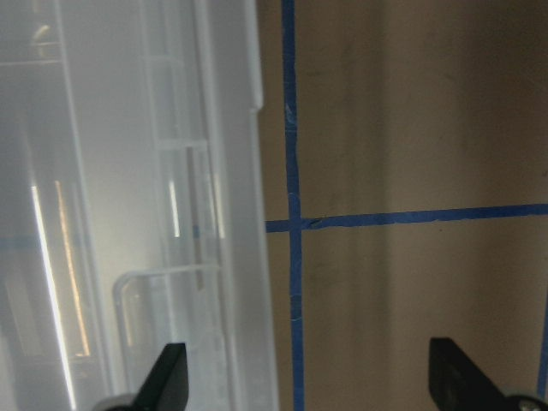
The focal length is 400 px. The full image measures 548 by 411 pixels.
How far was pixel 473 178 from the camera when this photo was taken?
336 mm

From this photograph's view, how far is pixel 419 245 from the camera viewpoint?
13.48 inches

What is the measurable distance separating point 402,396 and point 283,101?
0.290m

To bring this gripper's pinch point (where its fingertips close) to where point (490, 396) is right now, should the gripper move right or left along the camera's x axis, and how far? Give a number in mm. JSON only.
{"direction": "right", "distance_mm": 48}

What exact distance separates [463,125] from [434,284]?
0.139m

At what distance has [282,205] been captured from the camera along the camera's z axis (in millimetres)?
325

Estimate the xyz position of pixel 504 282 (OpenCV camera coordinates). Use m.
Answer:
(0.204, 0.072, 0.356)

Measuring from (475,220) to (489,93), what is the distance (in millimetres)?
107

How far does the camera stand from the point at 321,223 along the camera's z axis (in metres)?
0.331

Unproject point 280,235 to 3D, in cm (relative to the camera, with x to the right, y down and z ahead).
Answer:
(0.1, 2.7, 33.0)

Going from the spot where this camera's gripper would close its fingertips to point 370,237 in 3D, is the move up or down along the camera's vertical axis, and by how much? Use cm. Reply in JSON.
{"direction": "up", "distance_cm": 3.0}

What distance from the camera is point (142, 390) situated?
0.371 feet

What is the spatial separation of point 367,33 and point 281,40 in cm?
6.8

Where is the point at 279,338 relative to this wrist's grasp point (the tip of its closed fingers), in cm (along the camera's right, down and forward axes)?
(-1.0, 5.9, 18.7)

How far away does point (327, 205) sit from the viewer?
0.329m

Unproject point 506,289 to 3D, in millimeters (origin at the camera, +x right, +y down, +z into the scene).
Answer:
(206, 79, 358)

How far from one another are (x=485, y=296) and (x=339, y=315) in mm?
134

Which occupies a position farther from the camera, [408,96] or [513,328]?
[513,328]

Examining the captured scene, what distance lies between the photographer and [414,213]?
33.7 centimetres

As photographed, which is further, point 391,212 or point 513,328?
point 513,328

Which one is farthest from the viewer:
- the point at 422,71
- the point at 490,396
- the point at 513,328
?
the point at 513,328

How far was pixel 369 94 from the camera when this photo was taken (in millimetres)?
315

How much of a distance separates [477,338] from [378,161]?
7.61 inches

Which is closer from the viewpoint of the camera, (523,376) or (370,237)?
(370,237)

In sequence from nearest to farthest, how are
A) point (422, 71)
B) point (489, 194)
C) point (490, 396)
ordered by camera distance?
point (490, 396), point (422, 71), point (489, 194)

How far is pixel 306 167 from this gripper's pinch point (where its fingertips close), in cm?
18.5

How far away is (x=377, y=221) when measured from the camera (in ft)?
1.099
